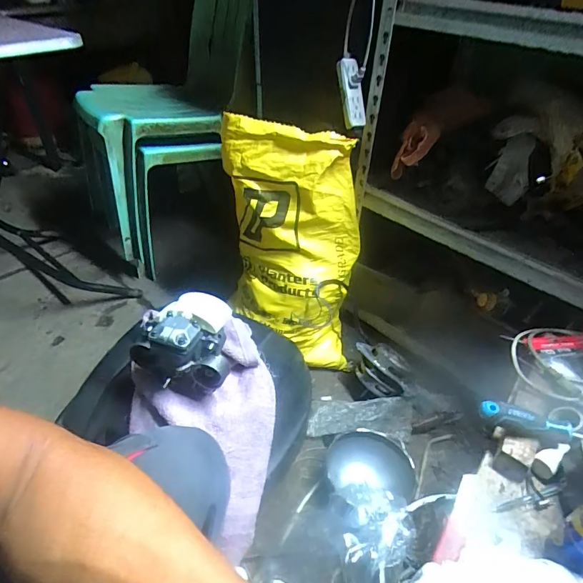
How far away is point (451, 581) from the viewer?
0.424m

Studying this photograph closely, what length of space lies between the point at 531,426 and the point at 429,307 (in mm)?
489

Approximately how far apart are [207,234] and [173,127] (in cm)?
49.0

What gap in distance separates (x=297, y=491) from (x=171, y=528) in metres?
0.619

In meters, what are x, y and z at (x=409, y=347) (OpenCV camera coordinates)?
(0.313, 0.148, 1.085)

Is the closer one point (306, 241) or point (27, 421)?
point (27, 421)

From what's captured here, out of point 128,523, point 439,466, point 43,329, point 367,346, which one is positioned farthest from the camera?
point 43,329

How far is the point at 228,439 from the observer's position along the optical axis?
59.7 centimetres

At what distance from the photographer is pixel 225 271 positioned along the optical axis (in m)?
1.647

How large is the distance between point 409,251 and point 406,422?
399 millimetres

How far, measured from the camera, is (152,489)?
1.034ft

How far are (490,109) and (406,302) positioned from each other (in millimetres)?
479

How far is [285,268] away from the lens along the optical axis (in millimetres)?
950

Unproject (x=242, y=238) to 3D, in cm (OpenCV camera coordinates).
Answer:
(-12.0, -13.1, 100.7)

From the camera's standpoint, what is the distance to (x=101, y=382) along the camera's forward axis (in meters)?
0.650

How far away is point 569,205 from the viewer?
80.4cm

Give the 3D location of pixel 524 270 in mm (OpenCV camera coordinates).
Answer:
(459, -42, 809)

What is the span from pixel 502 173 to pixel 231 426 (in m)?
0.686

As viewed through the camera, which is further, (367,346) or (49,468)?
(367,346)

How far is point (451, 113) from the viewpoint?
3.106ft

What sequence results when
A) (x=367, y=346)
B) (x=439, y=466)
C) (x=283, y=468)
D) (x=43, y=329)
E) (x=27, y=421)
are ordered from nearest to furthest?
(x=27, y=421) < (x=283, y=468) < (x=439, y=466) < (x=367, y=346) < (x=43, y=329)

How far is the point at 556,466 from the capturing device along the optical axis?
53.5cm

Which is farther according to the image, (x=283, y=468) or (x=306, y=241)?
(x=306, y=241)
